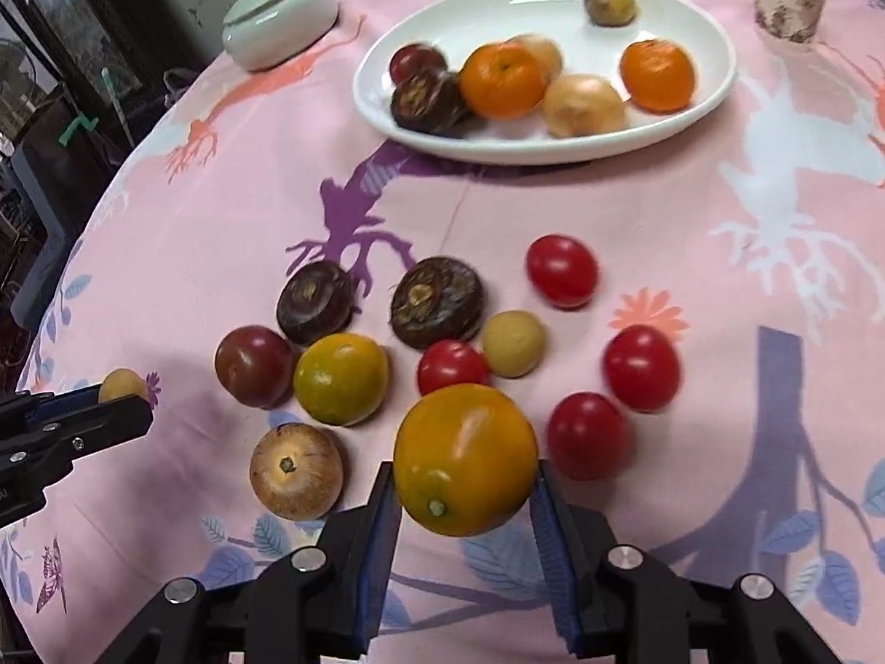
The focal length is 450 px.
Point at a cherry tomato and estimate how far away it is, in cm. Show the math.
Location: (561, 268)
Edges: (534, 241), (590, 297)
Span in pixels = √((590 − 534)² + (297 − 241)²) = 79 px
Real span ≈ 3.3 cm
Distance from the camera = focal length × real span / span in pixels = 450 × 3.3 / 79 = 18.8 cm
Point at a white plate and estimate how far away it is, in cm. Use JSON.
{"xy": [533, 5], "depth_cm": 28.7}
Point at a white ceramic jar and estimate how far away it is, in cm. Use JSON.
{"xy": [290, 9], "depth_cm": 33.5}
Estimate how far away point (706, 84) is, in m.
0.205
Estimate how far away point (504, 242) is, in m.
0.211
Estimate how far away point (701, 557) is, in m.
0.141
